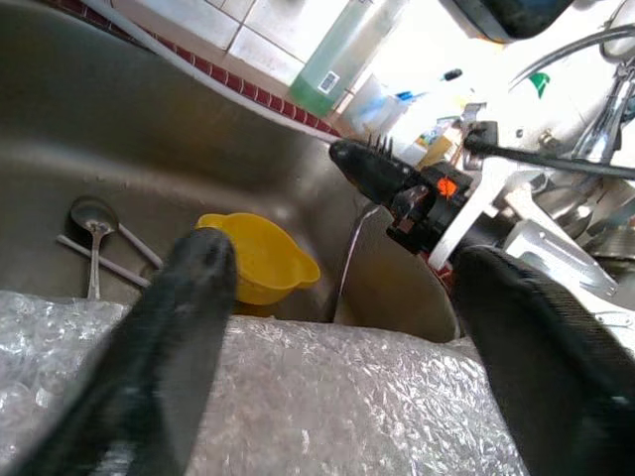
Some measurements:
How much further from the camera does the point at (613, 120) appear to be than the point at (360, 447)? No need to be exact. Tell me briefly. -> About 41 cm.
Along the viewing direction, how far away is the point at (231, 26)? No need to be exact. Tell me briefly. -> 46 cm.
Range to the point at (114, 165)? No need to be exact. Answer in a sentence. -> That's 42 cm.
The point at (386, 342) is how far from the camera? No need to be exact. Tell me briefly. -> 19 cm.
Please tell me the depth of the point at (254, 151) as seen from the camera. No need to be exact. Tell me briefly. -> Around 50 cm.
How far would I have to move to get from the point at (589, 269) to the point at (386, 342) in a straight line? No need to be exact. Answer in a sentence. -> I'd say 13 cm.
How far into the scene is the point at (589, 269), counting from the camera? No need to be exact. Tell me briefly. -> 23 cm, roughly.
